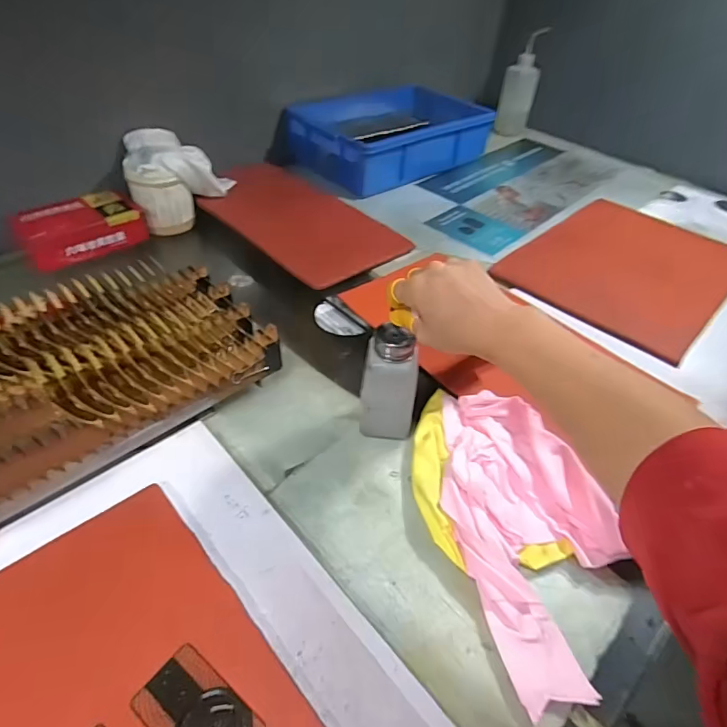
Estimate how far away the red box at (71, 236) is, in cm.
75.4
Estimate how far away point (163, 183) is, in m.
0.756
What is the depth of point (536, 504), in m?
0.413
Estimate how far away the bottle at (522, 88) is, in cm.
120.0
